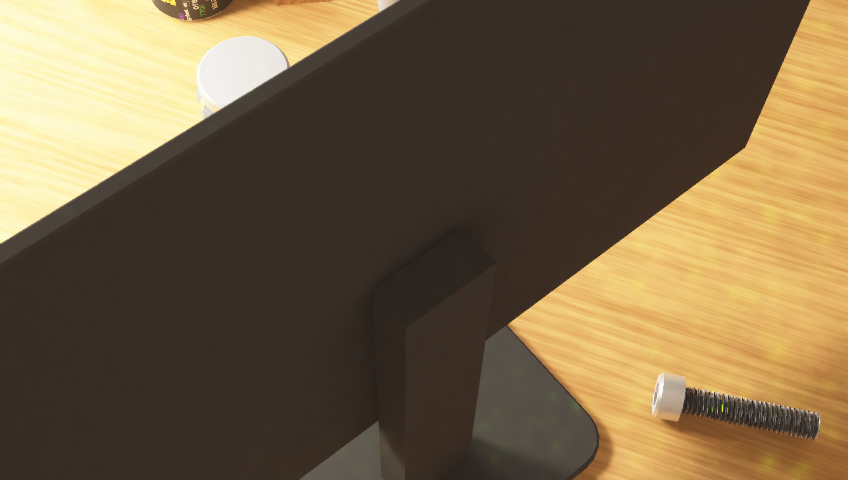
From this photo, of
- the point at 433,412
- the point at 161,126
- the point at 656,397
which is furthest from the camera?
the point at 161,126

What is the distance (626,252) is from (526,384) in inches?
5.34

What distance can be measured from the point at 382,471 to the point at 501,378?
0.108 m

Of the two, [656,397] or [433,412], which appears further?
[656,397]

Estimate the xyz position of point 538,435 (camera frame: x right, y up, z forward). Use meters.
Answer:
(0.077, -0.131, 0.818)

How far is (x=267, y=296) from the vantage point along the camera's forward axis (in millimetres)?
503

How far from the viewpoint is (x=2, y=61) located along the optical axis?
3.201 ft

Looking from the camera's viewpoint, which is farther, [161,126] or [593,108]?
[161,126]

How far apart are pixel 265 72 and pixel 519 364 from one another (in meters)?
0.264

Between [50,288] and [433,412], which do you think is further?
[433,412]

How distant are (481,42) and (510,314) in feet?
0.988

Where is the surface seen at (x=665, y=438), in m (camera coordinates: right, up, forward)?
(0.164, -0.135, 0.829)

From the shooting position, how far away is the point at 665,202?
787 mm

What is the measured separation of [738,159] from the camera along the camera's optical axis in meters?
0.941

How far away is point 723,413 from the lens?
0.818 metres

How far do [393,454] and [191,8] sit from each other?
1.427ft

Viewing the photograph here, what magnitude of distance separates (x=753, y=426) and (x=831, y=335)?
0.103 m

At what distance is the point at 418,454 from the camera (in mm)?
727

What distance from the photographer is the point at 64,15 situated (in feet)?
3.280

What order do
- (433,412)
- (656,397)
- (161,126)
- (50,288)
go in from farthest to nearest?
1. (161,126)
2. (656,397)
3. (433,412)
4. (50,288)

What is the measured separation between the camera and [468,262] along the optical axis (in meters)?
0.575

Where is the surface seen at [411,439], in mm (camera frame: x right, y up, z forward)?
(-7, -114, 695)

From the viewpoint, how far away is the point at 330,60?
408mm
